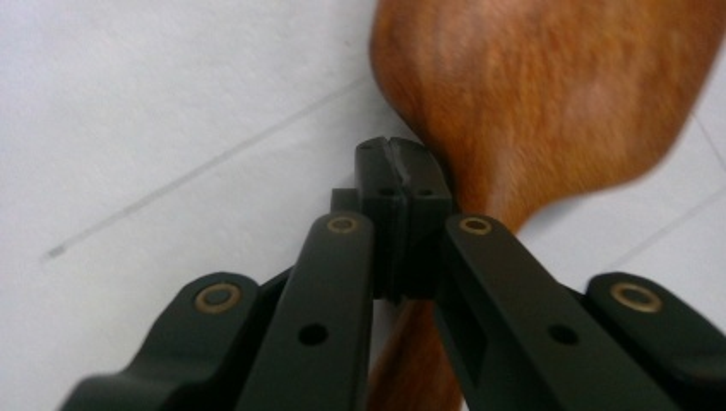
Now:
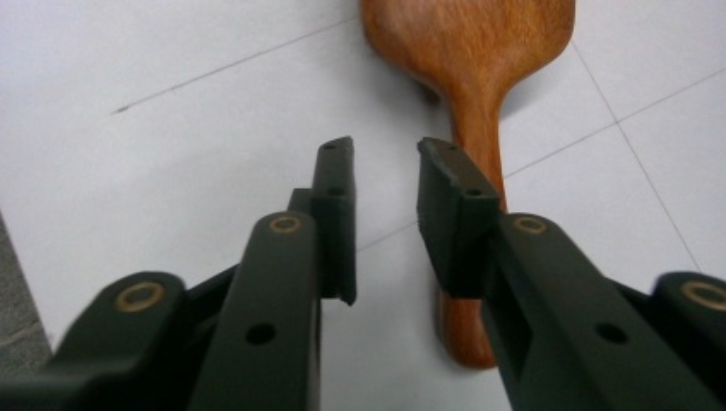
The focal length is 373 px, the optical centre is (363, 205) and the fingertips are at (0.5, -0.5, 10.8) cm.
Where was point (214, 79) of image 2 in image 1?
[188, 190]
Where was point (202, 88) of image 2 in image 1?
[171, 206]
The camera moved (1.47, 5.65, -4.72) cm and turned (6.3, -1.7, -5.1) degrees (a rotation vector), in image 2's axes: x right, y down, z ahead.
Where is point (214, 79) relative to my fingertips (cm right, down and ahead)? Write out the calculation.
Match in image 1: (188, 190)
Lens distortion: small
With the camera's turn undone = (188, 190) rotated by (-6.3, 1.7, 5.1) degrees = (202, 216)
Parallax in y = 216 - 79 = 137 px
Pixels from centre = 216 - 205 = 11 px
Depth = (focal length * move down - pixels from centre * move ahead) / parallax = (373 * 5.65 - 11 * (-4.72)) / 137 = (2107.45 - (-51.92)) / 137 = 2159.37 / 137 = 15.8 cm
Right of the camera = (x - centre x) * depth / focal length = (214 - 363) * 15.8 / 373 = -6.3 cm
Down from the camera = (y - centre y) * depth / focal length = (79 - 205) * 15.8 / 373 = -5.3 cm
From the fingertips = (right, down, depth) - fingertips = (-6.3, -5.3, 15.8) - (0.5, -0.5, 10.8) = (-6.8, -4.8, 5.0) cm
Would closing now pinch that exact spot? no
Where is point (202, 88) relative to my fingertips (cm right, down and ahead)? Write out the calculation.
Match in image 1: (171, 206)
Lens distortion: small
With the camera's turn undone = (171, 206) rotated by (-6.3, 1.7, 5.1) degrees = (183, 230)
Parallax in y = 230 - 88 = 142 px
Pixels from centre = 230 - 205 = 25 px
Depth = (focal length * move down - pixels from centre * move ahead) / parallax = (373 * 5.65 - 25 * (-4.72)) / 142 = (2107.45 - (-118)) / 142 = 2225.45 / 142 = 15.7 cm
Right of the camera = (x - centre x) * depth / focal length = (202 - 363) * 15.7 / 373 = -6.8 cm
Down from the camera = (y - centre y) * depth / focal length = (88 - 205) * 15.7 / 373 = -4.9 cm
From the fingertips = (right, down, depth) - fingertips = (-6.8, -4.9, 15.7) - (0.5, -0.5, 10.8) = (-7.3, -4.4, 4.9) cm
Would closing now pinch that exact spot? no
